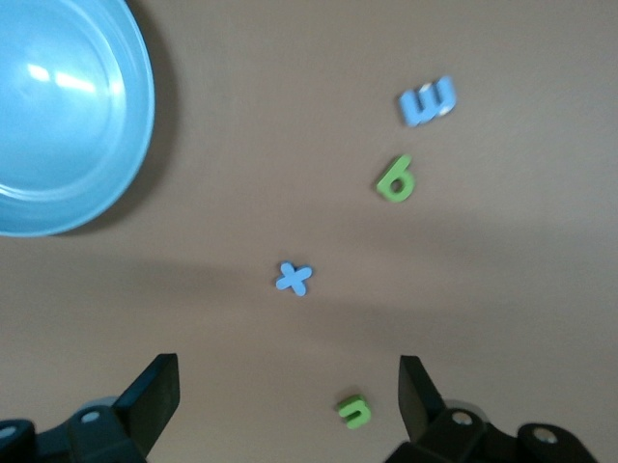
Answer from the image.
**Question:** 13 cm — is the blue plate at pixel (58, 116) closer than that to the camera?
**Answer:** no

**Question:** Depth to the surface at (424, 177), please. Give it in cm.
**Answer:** 28.7

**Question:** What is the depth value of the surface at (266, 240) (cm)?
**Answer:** 29.3

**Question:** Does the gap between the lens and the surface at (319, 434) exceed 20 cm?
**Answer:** yes

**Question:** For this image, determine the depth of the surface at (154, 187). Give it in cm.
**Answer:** 28.0

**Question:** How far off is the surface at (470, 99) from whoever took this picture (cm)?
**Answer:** 27.6

